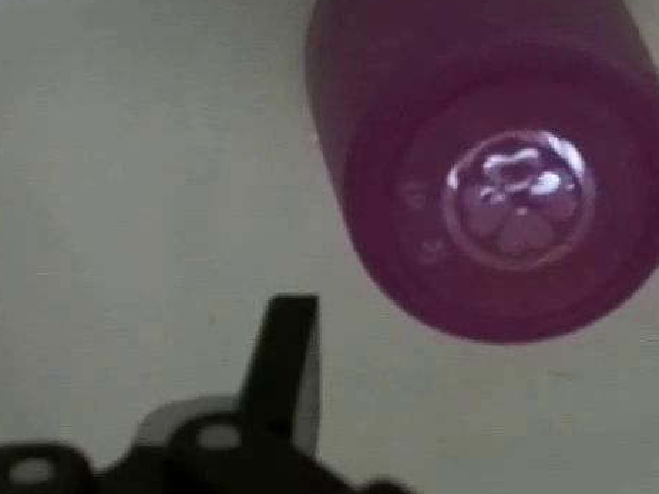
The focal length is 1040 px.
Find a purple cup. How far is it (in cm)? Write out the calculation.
Position in the image: (494, 114)
Endpoints: (334, 179), (652, 63)
Size in the image = sqrt((652 - 334)^2 + (179 - 63)^2) = 338 px
Physical size: about 5.2 cm
Depth = focal length * physical size / size in the image = 1040 * 5.2 / 338 = 16.0 cm
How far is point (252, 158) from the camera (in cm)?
25.6
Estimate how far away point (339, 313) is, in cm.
27.5
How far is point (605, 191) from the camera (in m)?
0.159
